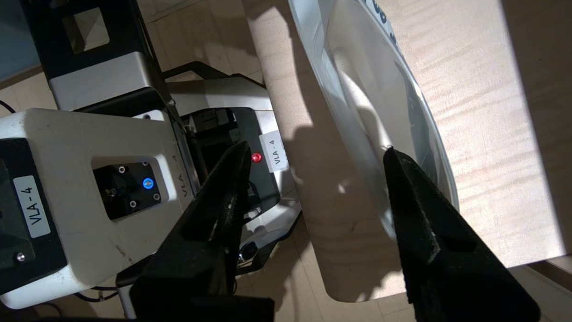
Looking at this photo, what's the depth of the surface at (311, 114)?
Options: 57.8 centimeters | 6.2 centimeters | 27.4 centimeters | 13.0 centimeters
27.4 centimeters
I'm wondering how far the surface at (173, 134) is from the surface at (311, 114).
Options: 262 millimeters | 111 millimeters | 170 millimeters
262 millimeters
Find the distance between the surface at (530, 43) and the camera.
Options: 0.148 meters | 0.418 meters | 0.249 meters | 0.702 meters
0.249 meters
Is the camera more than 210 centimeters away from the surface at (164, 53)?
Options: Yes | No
No
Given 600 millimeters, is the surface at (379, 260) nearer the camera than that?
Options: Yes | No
Yes
